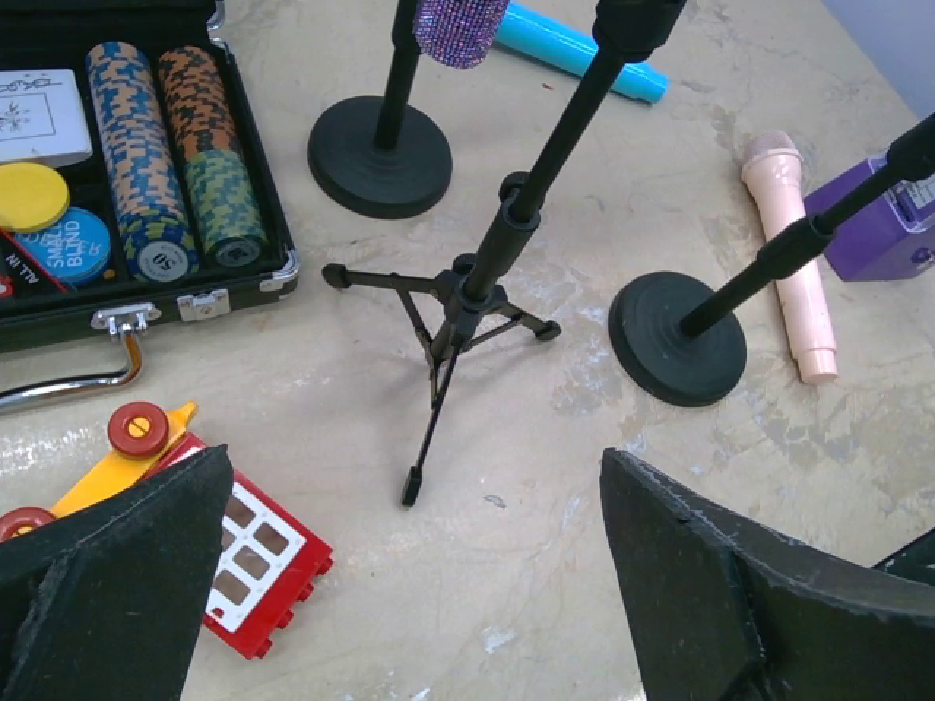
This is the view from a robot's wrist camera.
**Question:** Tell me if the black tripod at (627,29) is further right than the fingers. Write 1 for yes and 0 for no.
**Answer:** 1

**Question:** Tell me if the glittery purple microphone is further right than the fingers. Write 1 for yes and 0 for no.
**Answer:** 1

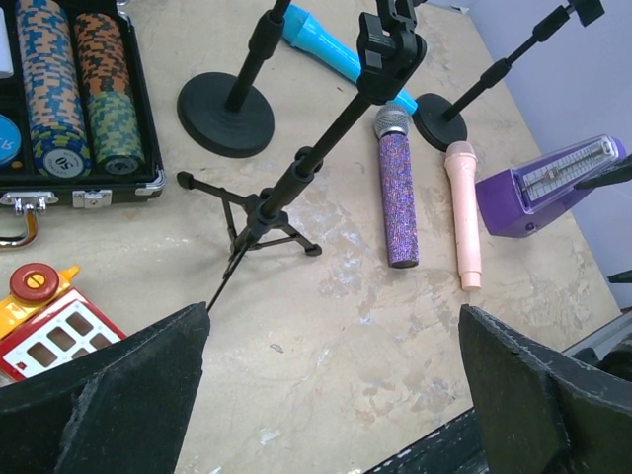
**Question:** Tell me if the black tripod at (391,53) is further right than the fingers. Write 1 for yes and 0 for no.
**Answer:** 1

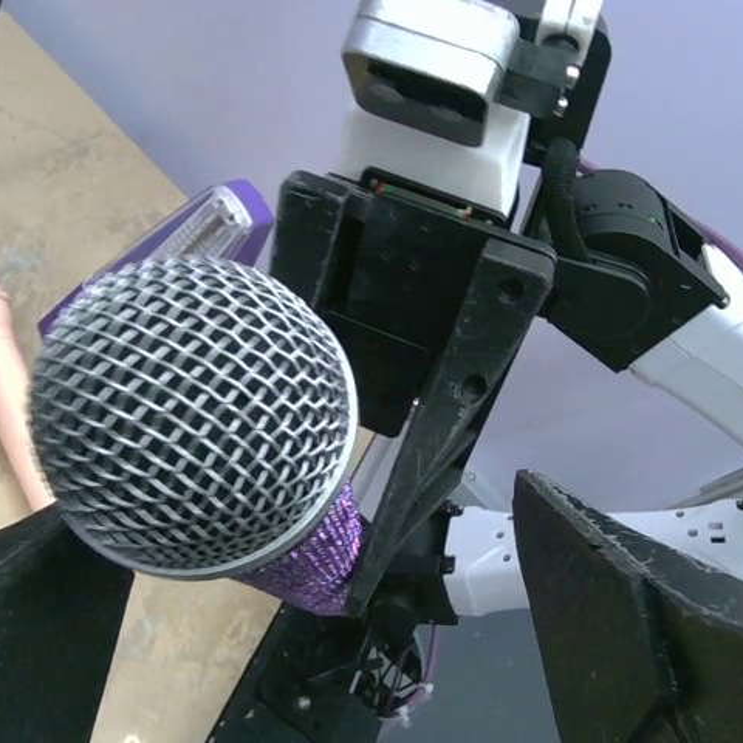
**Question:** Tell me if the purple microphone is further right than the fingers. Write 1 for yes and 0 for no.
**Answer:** 0

